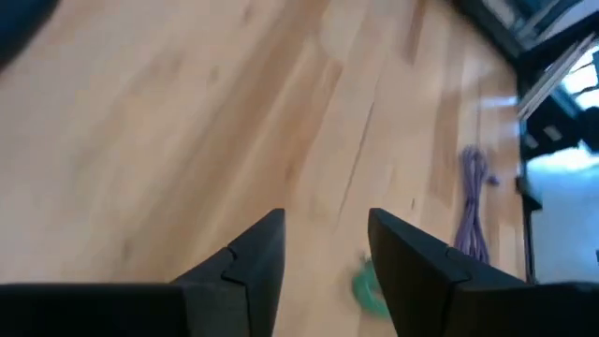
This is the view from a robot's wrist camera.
(1) which is deeper the point at 73,261 or the point at 295,317
Options: the point at 73,261 | the point at 295,317
Solution: the point at 295,317
(2) distance the point at 139,26 and the point at 230,26
Options: 7.1 centimeters | 15.4 centimeters | 1.5 centimeters | 3.3 centimeters
Solution: 7.1 centimeters
(3) I want to know how far the point at 73,261 is from the point at 137,167.
Options: 2.7 centimeters | 6.0 centimeters
Solution: 6.0 centimeters
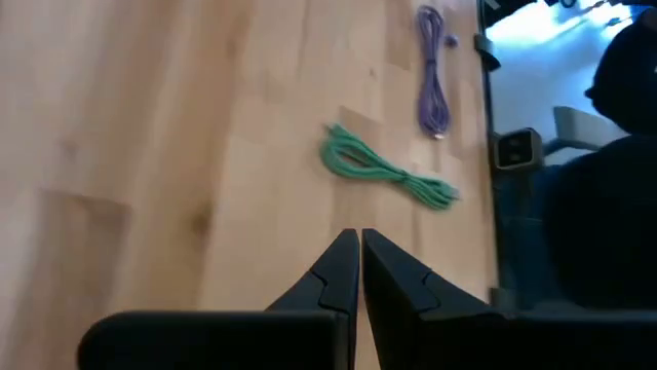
(4) which is deeper the point at 181,108 or the point at 420,234
Options: the point at 181,108 | the point at 420,234
Solution: the point at 420,234
(5) distance the point at 420,234 and the point at 205,227
Options: 9.2 centimeters | 19.9 centimeters
Solution: 19.9 centimeters
(6) I want to know how far the point at 181,108 is from the point at 490,41.
Options: 29.2 centimeters | 67.5 centimeters | 44.4 centimeters
Solution: 44.4 centimeters
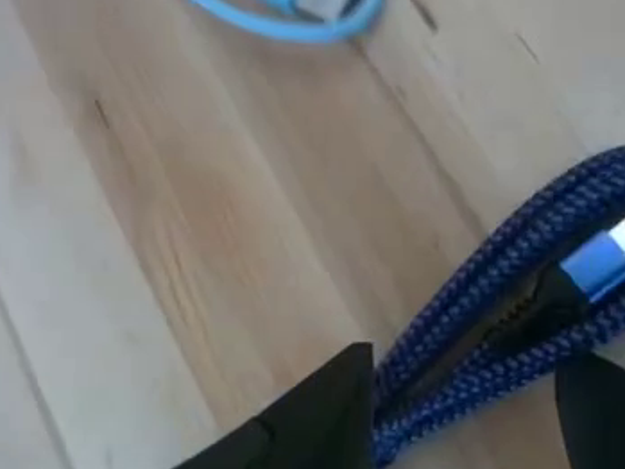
(7) which is deeper the point at 20,228 or the point at 235,222
Options: the point at 235,222 | the point at 20,228
Solution: the point at 20,228
(8) distance the point at 20,228 and the point at 228,455
Options: 13.9 centimeters | 29.2 centimeters
Solution: 13.9 centimeters
(9) I want to know how far the point at 534,25 is from the point at 83,72.
Options: 23.9 centimeters | 12.4 centimeters
Solution: 12.4 centimeters
